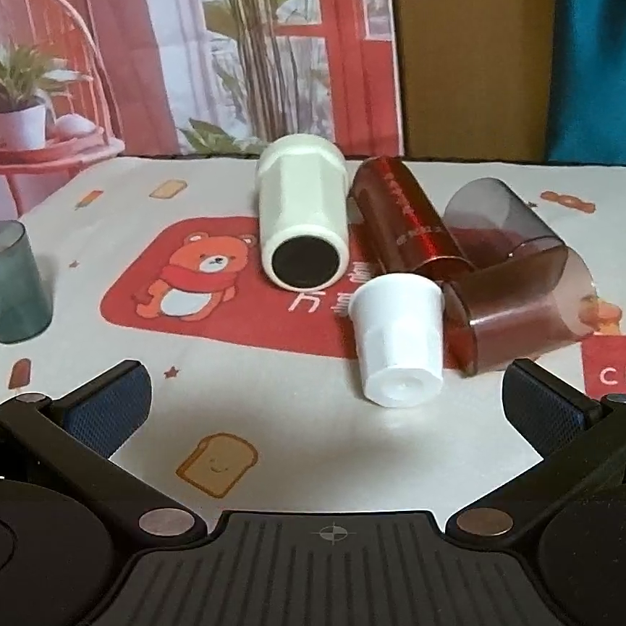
(1) What's the end-to-end length of the small white cup @ (394, 310)?
Solution: 84 millimetres
(2) How far do you reckon the brown translucent cup @ (527, 291) is from the white cloth @ (302, 444)?
Solution: 169 millimetres
(3) What width must the gripper clear to close on the small white cup @ (394, 310)?
Solution: 53 millimetres
